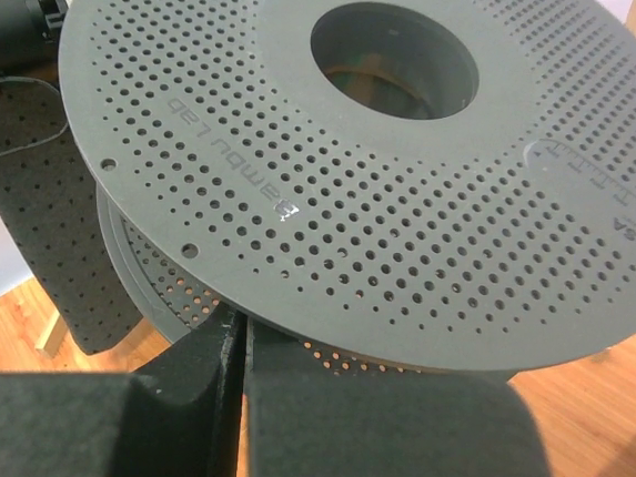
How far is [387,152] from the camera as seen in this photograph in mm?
134

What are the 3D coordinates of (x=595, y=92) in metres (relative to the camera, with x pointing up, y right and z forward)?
(0.049, 0.092, 0.168)

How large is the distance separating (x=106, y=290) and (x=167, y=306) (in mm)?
335

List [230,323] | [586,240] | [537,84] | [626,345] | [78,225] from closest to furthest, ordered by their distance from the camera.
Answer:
[230,323] < [586,240] < [537,84] < [78,225] < [626,345]

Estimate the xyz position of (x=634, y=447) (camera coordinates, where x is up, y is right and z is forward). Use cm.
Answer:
(-17.7, 26.6, 43.5)

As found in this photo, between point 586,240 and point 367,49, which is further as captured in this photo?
point 367,49

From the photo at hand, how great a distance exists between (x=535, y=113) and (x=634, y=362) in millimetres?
436

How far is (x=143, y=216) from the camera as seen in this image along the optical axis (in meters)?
0.105

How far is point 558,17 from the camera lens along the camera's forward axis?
0.610ft

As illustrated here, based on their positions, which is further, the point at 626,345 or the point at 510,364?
the point at 626,345

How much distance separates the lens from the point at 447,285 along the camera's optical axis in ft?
0.385

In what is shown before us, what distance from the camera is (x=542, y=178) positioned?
14.3cm

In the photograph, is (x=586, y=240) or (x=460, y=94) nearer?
(x=586, y=240)

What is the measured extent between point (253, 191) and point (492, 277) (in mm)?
63

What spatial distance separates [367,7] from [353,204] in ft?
0.283

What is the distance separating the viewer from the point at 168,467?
4.6 centimetres

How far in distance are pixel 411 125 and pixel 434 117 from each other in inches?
1.85

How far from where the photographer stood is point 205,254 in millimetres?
104

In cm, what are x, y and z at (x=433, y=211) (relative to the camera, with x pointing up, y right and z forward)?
(0.7, 2.9, 12.8)

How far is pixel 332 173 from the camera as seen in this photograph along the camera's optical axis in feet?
0.411

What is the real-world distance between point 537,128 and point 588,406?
1.317ft

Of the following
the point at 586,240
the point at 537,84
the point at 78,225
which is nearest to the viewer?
the point at 586,240

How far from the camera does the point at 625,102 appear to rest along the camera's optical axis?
16.8cm
